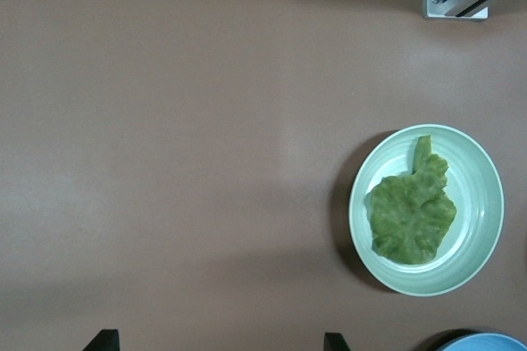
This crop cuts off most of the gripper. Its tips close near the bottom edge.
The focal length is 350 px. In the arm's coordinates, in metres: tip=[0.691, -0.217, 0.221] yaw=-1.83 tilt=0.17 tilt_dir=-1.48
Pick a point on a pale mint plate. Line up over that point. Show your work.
Pale mint plate: pixel (474, 188)
Going straight down, the gripper lands at: (202, 269)
Error right in the image ≈ 0.329 m
Error up in the image ≈ 0.085 m
Image right, in the arm's axes = (cos(yaw), sin(yaw)) = (cos(-1.83), sin(-1.83)) = (-0.256, -0.967)
Image up, in the arm's axes = (-sin(yaw), cos(yaw)) = (0.967, -0.256)
Move = error right * image right + error up * image up = 0.329 * (-0.256, -0.967) + 0.085 * (0.967, -0.256) = (-0.002, -0.340) m
Target = tip + move = (0.691, -0.217) + (-0.002, -0.340) = (0.689, -0.557) m
Distance to move = sqrt((-0.002)^2 + (-0.340)^2) = 0.340 m
Already lined up (within 0.02 m)? 0.340 >= 0.02, so no
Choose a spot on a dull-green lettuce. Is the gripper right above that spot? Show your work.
Dull-green lettuce: pixel (413, 212)
Going straight down, the gripper lands at: (202, 269)
Error right in the image ≈ 0.245 m
Error up in the image ≈ 0.058 m
Image right, in the arm's axes = (cos(yaw), sin(yaw)) = (cos(-1.83), sin(-1.83)) = (-0.256, -0.967)
Image up, in the arm's axes = (-sin(yaw), cos(yaw)) = (0.967, -0.256)
Move = error right * image right + error up * image up = 0.245 * (-0.256, -0.967) + 0.058 * (0.967, -0.256) = (-0.007, -0.252) m
Target = tip + move = (0.691, -0.217) + (-0.007, -0.252) = (0.684, -0.469) m
Distance to move = sqrt((-0.007)^2 + (-0.252)^2) = 0.252 m
Lined up (within 0.02 m)? 0.252 >= 0.02, so no
